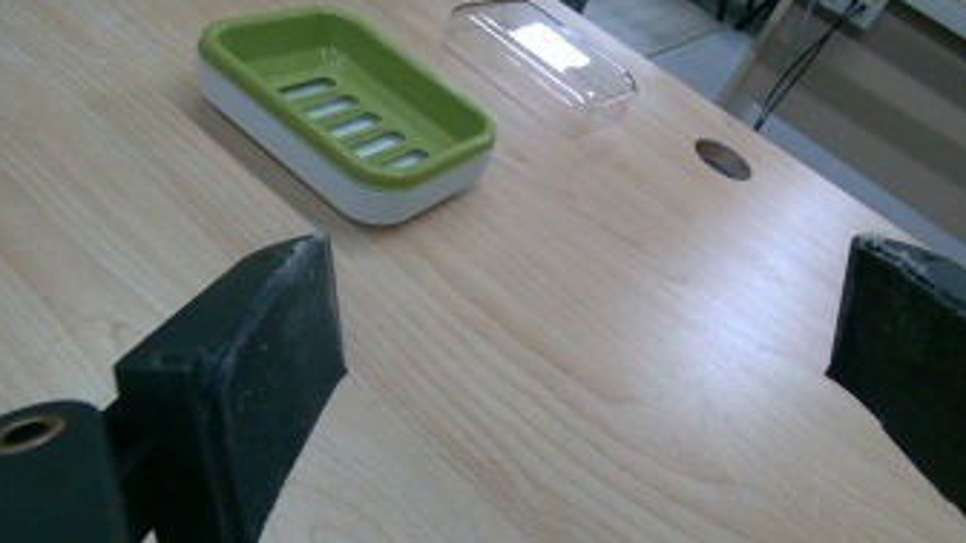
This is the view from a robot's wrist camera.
Query: Does the width of the green soap dish exceed 300 millimeters? Return JSON.
Result: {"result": false}
Query: Can you tell how far the green soap dish is from the camera (mm)? Return JSON.
Result: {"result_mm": 319}
